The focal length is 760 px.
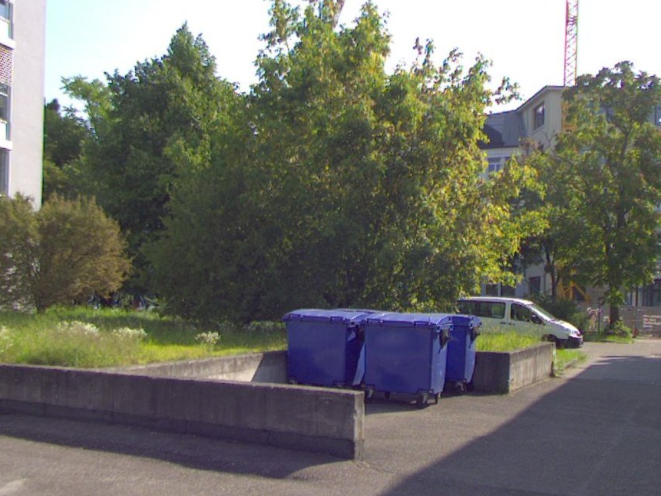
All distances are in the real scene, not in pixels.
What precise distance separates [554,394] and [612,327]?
3213cm

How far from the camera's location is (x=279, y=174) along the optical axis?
18.7 metres

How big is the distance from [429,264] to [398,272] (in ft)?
3.49

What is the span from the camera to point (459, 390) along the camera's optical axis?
13.0 m

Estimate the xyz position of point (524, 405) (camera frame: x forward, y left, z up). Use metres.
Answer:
(11.68, -2.96, -2.32)

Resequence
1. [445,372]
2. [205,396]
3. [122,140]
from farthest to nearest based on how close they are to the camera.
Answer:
[122,140] → [445,372] → [205,396]

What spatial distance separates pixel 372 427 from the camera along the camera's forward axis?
8948 mm

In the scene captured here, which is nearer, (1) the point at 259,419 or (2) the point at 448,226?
(1) the point at 259,419

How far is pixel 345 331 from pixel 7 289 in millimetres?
10440

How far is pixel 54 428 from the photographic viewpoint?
24.3 feet

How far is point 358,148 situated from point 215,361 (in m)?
6.74

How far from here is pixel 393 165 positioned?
55.1 feet

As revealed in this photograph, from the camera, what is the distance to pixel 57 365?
26.6ft

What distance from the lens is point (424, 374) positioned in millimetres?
11165

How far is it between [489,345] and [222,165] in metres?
7.20

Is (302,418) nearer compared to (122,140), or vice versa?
(302,418)

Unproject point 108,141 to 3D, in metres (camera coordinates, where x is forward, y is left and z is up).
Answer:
(32.21, 9.41, 4.29)

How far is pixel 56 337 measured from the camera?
29.1ft

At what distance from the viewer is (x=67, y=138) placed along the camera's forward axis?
150 feet

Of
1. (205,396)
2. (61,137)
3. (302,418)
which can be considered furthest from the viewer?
(61,137)

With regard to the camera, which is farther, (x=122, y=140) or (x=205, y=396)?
(x=122, y=140)

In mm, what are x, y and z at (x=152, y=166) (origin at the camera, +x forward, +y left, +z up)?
(32519, 7621, 3302)

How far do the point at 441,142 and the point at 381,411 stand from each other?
9.50 metres
